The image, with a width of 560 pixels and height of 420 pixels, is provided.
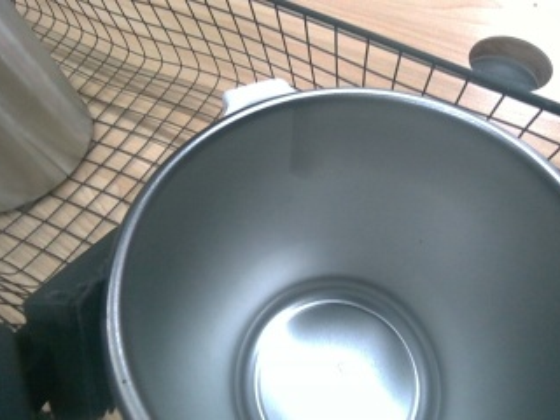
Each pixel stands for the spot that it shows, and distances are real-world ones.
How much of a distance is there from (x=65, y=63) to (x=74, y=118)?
7.7cm

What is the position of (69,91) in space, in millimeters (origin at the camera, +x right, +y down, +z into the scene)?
(-106, -60, 200)

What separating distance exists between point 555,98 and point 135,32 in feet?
0.875

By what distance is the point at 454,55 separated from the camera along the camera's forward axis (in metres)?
0.233

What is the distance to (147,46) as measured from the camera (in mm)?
257

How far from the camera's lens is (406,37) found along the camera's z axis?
0.243 meters

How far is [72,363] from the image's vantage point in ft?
0.213

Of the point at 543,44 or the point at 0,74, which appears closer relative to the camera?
the point at 0,74

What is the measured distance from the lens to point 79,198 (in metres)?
0.204

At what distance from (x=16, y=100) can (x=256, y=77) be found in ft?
0.397

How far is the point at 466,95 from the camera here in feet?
0.709

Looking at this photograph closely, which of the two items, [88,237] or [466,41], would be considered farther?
[466,41]

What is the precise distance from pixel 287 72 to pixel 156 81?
0.081 meters

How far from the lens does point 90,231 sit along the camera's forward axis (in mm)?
195

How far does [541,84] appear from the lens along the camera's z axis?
22.3 cm

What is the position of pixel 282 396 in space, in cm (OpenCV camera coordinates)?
(0.1, 5.2, 10.5)

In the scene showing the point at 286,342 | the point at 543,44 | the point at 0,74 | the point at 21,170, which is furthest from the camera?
the point at 543,44
